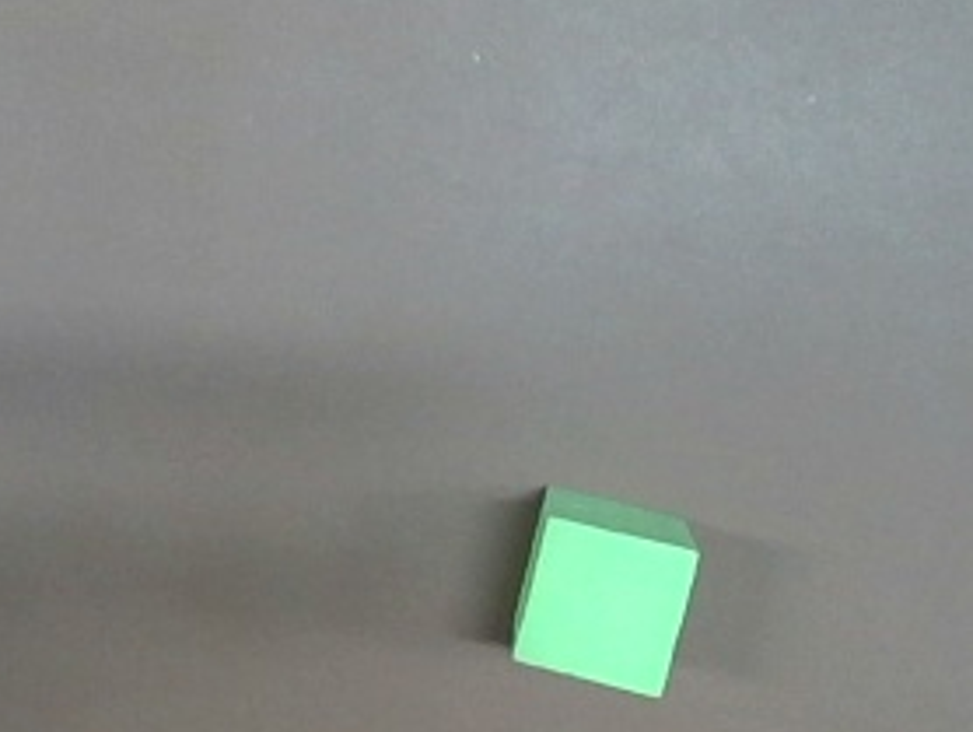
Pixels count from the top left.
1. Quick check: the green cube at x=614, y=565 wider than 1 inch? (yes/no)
Yes
